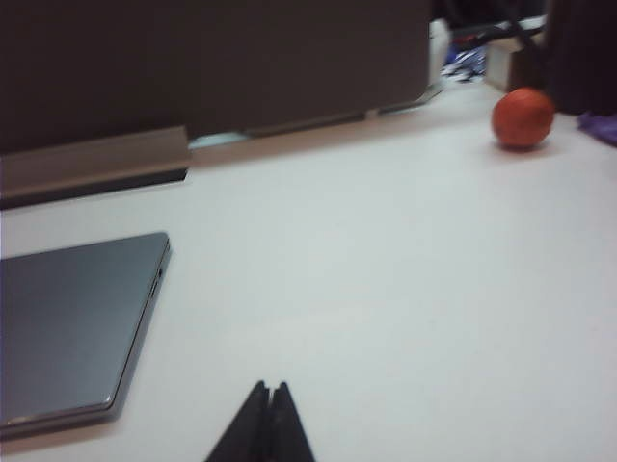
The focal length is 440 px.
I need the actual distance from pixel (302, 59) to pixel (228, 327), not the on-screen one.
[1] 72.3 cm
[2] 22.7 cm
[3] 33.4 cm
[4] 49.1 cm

4

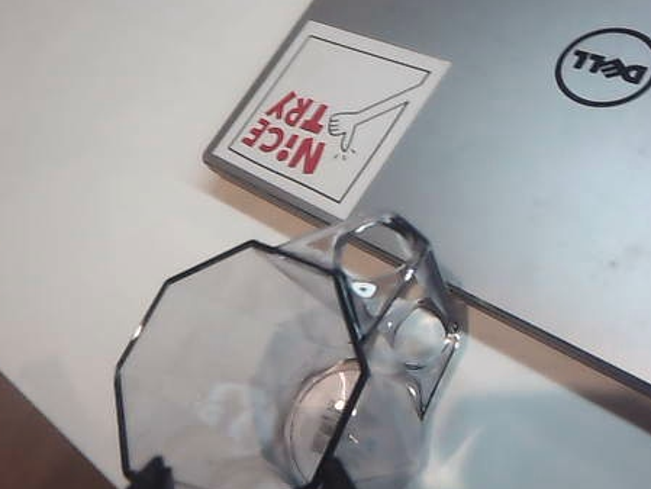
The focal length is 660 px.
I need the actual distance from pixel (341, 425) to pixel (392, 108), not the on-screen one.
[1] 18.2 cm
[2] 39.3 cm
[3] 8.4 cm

1

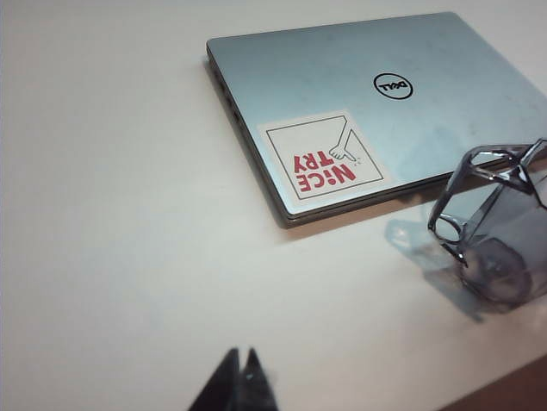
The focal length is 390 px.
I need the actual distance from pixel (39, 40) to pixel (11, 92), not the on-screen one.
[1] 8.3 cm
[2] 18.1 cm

1

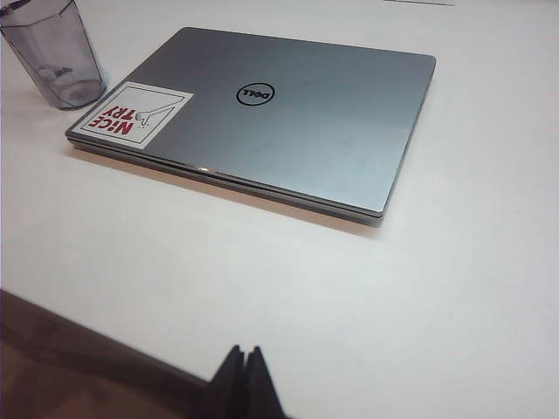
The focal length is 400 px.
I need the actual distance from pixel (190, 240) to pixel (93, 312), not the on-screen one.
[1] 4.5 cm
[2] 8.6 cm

2

